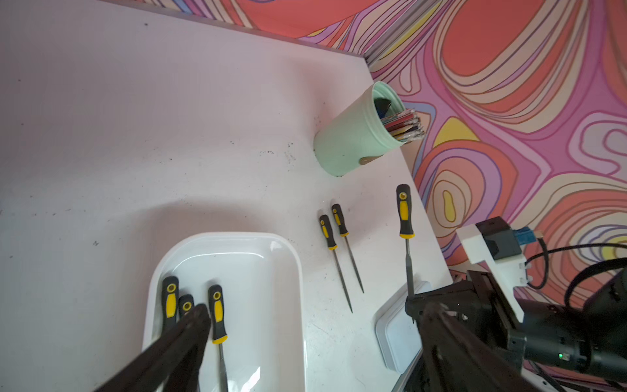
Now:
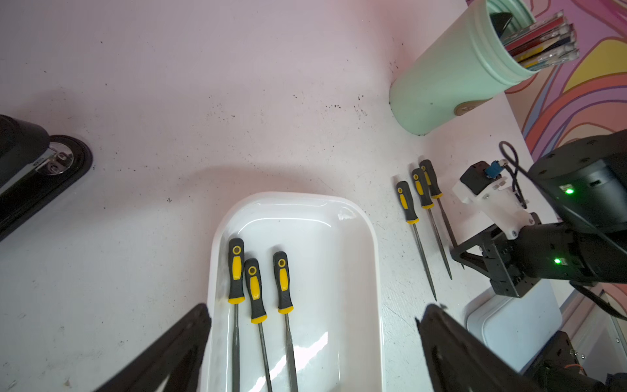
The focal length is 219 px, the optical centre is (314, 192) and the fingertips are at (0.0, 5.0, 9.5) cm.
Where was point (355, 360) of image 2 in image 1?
[283, 376]
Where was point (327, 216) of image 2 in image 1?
[260, 248]
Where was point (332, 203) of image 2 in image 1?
[264, 238]
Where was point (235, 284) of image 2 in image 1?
[169, 321]
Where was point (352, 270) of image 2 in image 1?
[281, 295]
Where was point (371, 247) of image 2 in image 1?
[296, 274]
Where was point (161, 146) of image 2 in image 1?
[89, 188]
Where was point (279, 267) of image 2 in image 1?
[214, 300]
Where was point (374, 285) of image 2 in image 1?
[299, 305]
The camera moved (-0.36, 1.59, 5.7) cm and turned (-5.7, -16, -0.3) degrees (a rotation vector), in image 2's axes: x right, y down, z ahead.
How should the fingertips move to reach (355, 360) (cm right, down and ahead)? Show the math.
In image 1: (283, 376)
Lens distortion: small, but non-square pixels can throw off triangulation
Estimated depth ≈ 25.4 cm
Right of the camera ≈ 4.7 cm
Down from the camera ≈ 18.2 cm
Offset = (right, down, depth) - fingertips = (4.7, 18.2, 25.4) - (0.0, 5.0, 9.5) = (4.7, 13.2, 15.9) cm
If I closed now, would that point be between the fingertips? no
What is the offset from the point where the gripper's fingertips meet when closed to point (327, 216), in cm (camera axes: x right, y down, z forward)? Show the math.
In image 1: (260, 248)
Lens distortion: small
Corrected for the turn = (260, 248) rotated by (5.7, 16, 0.3) degrees = (322, 224)
Parallax in y = 224 - 216 = 8 px, too small to triangulate
Estimated depth ≈ 28.0 cm
Right of the camera ≈ 1.6 cm
Down from the camera ≈ 2.8 cm
Offset = (right, down, depth) - fingertips = (1.6, 2.8, 28.0) - (0.0, 5.0, 9.5) = (1.6, -2.2, 18.5) cm
If I closed now, would that point be between the fingertips? no
